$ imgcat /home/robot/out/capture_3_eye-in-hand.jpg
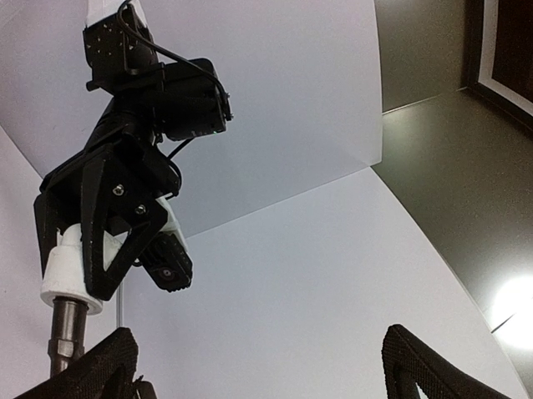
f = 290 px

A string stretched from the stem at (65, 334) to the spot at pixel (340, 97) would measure 778 millimeters.
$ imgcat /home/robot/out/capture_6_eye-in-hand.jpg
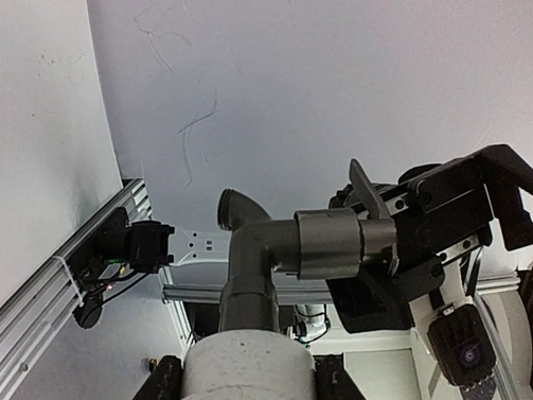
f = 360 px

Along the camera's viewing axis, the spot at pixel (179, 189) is 762 millimeters out.
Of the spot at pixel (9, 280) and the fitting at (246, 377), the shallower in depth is the fitting at (246, 377).
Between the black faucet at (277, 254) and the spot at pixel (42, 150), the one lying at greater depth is the spot at pixel (42, 150).
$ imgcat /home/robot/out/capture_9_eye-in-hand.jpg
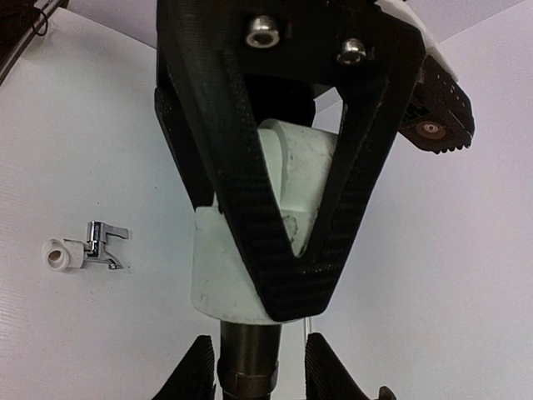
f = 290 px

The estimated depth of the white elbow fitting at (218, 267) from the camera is 69 millimeters.
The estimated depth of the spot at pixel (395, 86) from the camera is 60 millimeters.
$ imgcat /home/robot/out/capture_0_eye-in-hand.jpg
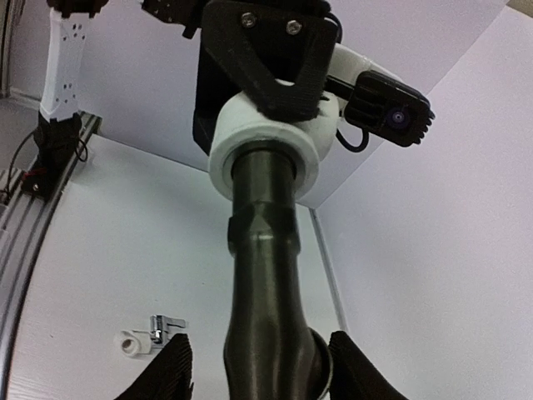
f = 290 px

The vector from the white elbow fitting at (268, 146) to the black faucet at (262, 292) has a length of 46 millimeters.
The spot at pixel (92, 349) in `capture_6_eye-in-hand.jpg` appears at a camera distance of 559 millimeters.
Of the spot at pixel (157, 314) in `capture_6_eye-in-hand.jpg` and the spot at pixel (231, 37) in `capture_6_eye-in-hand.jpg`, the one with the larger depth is the spot at pixel (157, 314) in `capture_6_eye-in-hand.jpg`.
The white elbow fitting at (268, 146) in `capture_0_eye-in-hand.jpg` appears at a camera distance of 87 millimeters.
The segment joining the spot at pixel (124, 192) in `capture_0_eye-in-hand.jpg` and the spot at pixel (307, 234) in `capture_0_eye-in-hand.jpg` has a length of 533 millimeters.
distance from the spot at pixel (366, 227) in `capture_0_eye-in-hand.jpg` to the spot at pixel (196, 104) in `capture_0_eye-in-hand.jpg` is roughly 720 millimeters
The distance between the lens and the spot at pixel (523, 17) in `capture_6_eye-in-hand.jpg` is 505 millimeters.
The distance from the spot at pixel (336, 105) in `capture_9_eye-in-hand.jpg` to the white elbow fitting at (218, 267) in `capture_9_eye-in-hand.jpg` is 806 millimeters.
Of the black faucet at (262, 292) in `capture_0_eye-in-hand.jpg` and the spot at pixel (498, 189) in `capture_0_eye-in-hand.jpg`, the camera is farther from the spot at pixel (498, 189) in `capture_0_eye-in-hand.jpg`.
